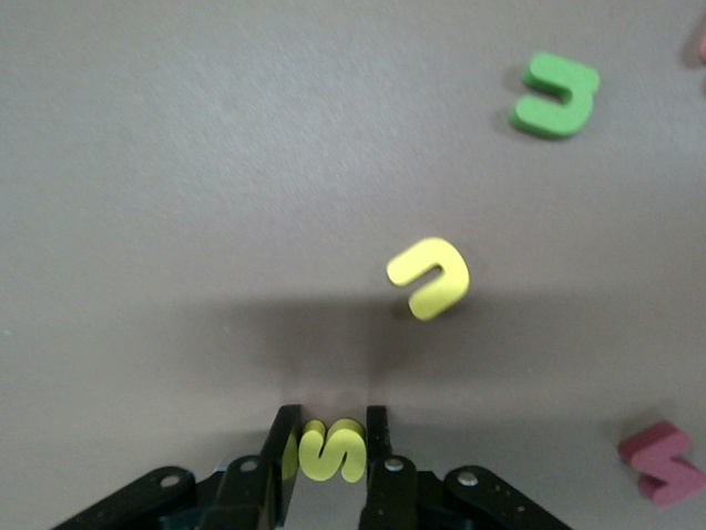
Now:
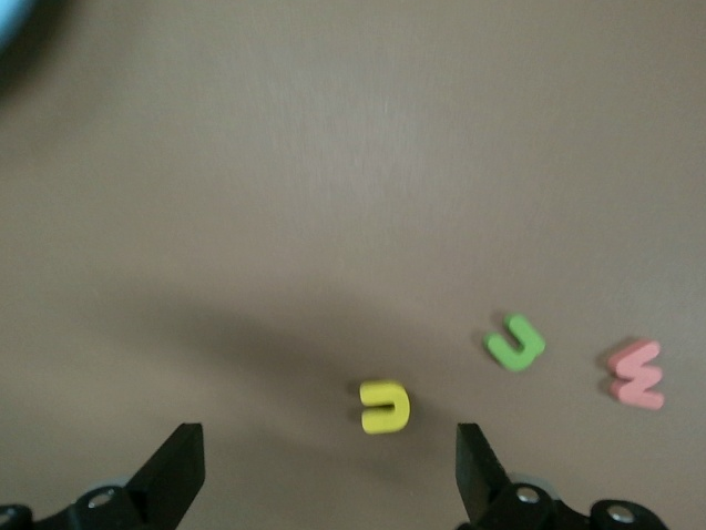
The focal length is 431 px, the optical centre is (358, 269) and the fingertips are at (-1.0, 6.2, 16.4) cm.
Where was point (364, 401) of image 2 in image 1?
[399, 283]
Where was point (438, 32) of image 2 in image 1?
out of view
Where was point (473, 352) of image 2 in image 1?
[505, 141]
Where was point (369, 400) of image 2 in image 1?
[405, 278]
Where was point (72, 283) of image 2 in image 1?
out of view
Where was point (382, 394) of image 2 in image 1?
[417, 262]
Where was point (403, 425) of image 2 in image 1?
[466, 283]
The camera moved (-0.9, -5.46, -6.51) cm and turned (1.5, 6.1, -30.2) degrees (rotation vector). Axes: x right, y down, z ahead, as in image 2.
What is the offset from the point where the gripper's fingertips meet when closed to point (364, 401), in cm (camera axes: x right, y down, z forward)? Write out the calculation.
Same point in image 1: (399, 283)
Lens distortion: small
With the camera's turn undone = (399, 283) rotated by (-1.5, -6.1, 30.2) degrees = (340, 301)
Disparity in y = 301 − 401 = -100 px
Pixels from centre = 301 − 269 = 32 px
Depth = (focal length × move down − pixels from centre × move ahead) / disparity = (431 × (-5.46) − 32 × (-6.51)) / (-100) = (-2353.26 − (-208.32)) / (-100) = -2144.94 / (-100) = 21.4 cm
Right of the camera = (x − centre x) × depth / focal length = (364 − 358) × 21.4 / 431 = 0.3 cm
Down from the camera = (y − centre y) × depth / focal length = (401 − 269) × 21.4 / 431 = 6.6 cm
Offset = (right, down, depth) − fingertips = (0.3, 6.6, 21.4) − (-1.0, 6.2, 16.4) = (1.3, 0.4, 5.0) cm
Between the fingers? no
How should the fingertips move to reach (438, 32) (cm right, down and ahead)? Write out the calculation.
Same point in image 1: out of view, so can't triangulate
Depth by eye ≈ 20.5 cm
Right of the camera ≈ 3.9 cm
Down from the camera ≈ -11.4 cm
Offset = (right, down, depth) − fingertips = (3.9, -11.4, 20.5) − (-1.0, 6.2, 16.4) = (4.9, -17.6, 4.1) cm
Between the fingers? no
